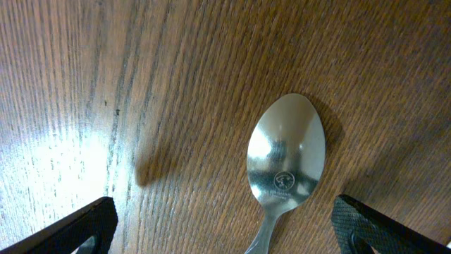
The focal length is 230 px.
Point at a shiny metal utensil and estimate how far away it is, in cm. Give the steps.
Pixel: (287, 143)
Edges: (247, 173), (320, 174)
Size in pixels = sqrt((320 - 247)^2 + (174 - 173)^2) = 73 px
Actual size: about 2.8 cm
Distance = focal length * actual size / size in pixels = 230 * 2.8 / 73 = 8.8 cm
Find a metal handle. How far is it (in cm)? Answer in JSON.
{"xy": [265, 226], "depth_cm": 8.9}
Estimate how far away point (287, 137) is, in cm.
8.3
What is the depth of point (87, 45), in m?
0.08
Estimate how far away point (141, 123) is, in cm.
9.3
